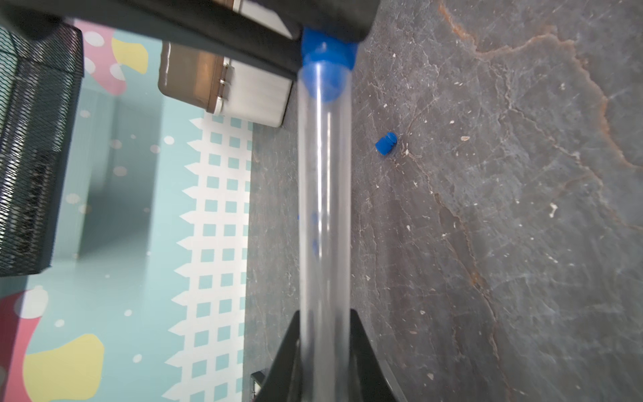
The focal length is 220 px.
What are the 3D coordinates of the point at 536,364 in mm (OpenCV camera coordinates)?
(131, 99, 139)

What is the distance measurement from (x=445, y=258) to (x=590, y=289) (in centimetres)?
7.9

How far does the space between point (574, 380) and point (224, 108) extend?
1.632ft

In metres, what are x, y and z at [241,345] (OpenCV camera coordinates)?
(-0.219, 0.371, 0.588)

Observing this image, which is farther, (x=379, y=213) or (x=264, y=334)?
(x=264, y=334)

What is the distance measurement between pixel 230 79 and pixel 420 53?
0.317 metres

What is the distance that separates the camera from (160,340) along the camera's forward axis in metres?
0.497

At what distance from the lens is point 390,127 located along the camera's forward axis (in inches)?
9.74

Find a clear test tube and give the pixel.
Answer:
[325,194]

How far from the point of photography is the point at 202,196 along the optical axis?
1.940ft

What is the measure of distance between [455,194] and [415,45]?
152mm

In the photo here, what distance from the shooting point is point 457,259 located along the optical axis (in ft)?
0.593

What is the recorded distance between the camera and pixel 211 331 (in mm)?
555

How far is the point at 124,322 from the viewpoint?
46.8cm

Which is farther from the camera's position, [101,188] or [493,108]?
[101,188]

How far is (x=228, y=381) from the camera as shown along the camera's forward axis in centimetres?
55.8

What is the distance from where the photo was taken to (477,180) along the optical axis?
17.5cm

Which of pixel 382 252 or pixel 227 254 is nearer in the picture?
pixel 382 252
